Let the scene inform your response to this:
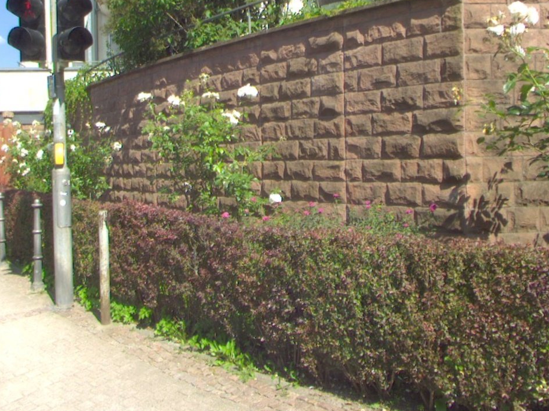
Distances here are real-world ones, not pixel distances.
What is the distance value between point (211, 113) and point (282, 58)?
842 millimetres

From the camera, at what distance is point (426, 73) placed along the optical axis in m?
4.38

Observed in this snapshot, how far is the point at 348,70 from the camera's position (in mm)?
4817

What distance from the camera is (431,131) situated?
439cm

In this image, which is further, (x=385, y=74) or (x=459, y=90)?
(x=385, y=74)

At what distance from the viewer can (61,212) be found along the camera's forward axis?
4.95m

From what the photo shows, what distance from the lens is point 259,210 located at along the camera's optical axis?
5063 mm

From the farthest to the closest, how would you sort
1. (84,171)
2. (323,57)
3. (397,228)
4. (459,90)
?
(84,171) → (323,57) → (397,228) → (459,90)

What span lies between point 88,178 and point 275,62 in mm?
3136

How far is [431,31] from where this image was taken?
4315 mm

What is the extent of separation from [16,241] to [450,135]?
523 cm

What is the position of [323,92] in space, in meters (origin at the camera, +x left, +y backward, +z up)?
(-0.43, -5.00, 0.96)

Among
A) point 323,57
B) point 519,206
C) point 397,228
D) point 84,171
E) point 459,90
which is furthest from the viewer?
point 84,171

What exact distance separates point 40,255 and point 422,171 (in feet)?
12.3

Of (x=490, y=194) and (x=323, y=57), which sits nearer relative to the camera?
(x=490, y=194)

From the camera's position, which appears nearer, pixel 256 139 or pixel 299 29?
pixel 299 29

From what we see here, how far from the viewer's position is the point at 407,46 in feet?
14.7

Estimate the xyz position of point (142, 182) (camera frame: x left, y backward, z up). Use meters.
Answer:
(1.74, -7.36, 0.29)

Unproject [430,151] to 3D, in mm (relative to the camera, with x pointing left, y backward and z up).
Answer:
(-1163, -4380, 397)

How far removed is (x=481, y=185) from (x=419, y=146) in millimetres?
521

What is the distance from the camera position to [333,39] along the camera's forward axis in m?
4.83

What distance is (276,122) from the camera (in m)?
5.45

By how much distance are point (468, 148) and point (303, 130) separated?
59.5 inches
